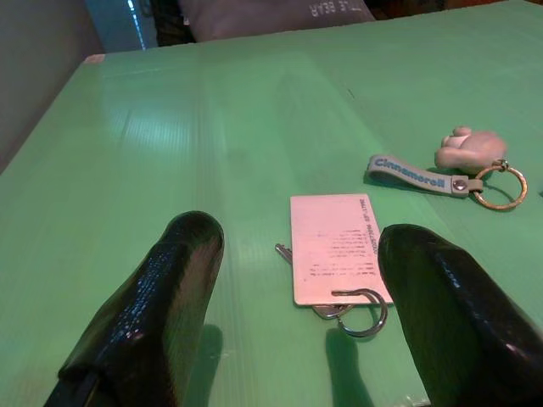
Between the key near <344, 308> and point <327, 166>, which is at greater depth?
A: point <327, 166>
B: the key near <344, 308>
A
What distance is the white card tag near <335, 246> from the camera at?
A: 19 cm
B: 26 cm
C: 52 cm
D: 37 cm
A
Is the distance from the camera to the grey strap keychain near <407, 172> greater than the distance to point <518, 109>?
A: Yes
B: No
B
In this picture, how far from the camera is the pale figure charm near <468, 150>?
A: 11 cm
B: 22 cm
B
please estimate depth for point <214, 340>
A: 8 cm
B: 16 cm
B
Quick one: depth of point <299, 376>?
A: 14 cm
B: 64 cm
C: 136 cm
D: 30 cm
A
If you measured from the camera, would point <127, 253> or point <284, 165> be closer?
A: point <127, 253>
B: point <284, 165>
A
